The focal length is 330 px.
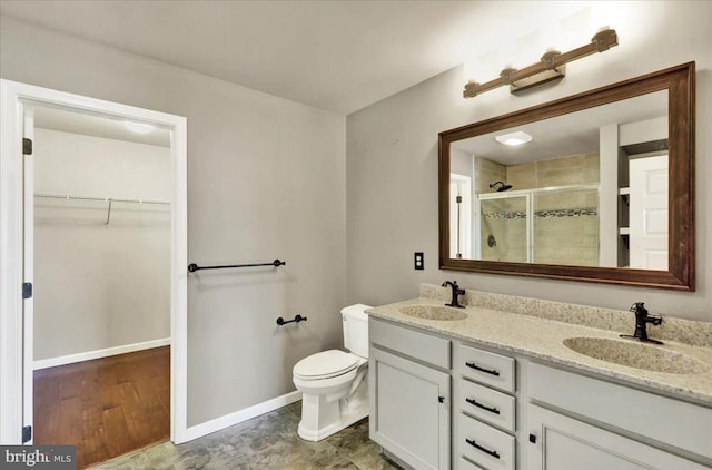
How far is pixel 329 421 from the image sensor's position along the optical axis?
2.26 metres

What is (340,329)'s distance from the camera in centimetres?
303

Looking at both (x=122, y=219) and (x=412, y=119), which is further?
(x=122, y=219)

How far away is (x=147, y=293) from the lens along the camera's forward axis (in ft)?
12.7

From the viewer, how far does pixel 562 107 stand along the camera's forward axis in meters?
1.71

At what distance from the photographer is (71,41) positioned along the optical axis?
1812mm

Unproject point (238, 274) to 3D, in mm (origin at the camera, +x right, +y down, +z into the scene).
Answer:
(-860, 290, 2420)

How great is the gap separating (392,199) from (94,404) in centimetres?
285

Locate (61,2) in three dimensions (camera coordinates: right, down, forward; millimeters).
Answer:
(-1395, -1100, 1565)

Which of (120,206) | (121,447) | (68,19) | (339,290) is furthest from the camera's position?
(120,206)

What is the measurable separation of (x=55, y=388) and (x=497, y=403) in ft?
11.8

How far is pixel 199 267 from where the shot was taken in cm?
221

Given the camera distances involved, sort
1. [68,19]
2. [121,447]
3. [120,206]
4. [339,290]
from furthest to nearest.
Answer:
[120,206] > [339,290] > [121,447] > [68,19]

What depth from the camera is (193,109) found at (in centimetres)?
221

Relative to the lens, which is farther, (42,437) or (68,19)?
(42,437)

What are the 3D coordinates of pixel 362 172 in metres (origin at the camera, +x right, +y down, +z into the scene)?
(0.05, -0.55, 2.88)

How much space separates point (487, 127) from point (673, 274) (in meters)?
1.17

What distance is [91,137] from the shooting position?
11.7ft

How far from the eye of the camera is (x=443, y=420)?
63.1 inches

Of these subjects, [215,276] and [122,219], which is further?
[122,219]

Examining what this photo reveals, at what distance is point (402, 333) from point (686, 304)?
1229 millimetres

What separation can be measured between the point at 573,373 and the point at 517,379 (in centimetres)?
22

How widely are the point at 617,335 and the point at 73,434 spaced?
3.25 meters
